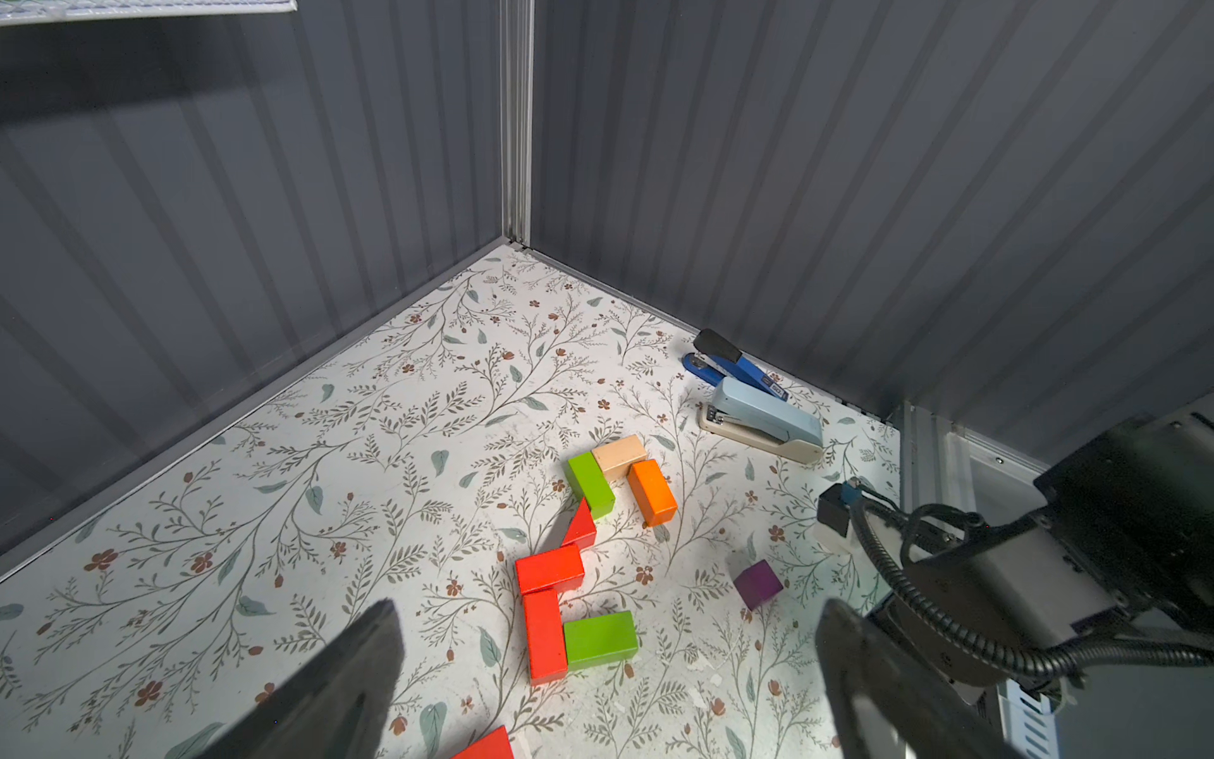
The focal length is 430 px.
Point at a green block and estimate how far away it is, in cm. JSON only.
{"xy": [600, 639], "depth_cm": 35.7}
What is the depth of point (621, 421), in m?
0.548
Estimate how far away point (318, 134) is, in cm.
45.5
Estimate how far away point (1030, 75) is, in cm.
41.6
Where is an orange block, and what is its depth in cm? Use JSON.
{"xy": [655, 499], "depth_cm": 44.9}
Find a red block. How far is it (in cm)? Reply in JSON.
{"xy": [554, 570], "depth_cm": 38.7}
